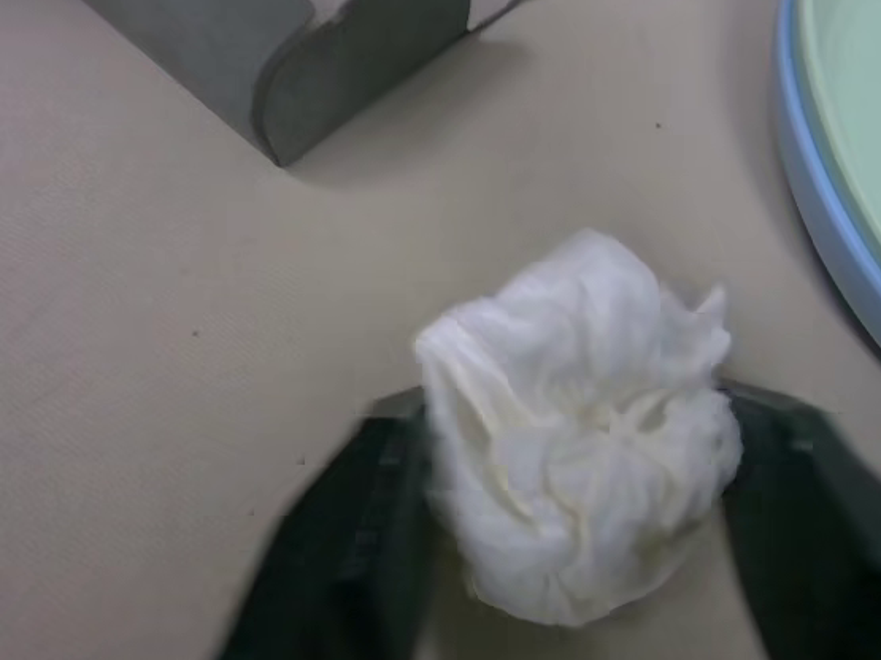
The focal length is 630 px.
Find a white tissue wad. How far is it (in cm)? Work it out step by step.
Pixel: (581, 418)
Edges: (561, 244), (603, 616)
Span in the image = sqrt((603 - 561)**2 + (616 - 244)**2) = 374 px
Physical span ~ 5.2 cm
Distance from the camera = focal length * physical span / span in the image = 630 * 5.2 / 374 = 8.8 cm
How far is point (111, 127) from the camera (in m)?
0.112
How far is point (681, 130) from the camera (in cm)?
12.9
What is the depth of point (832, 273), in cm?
11.3
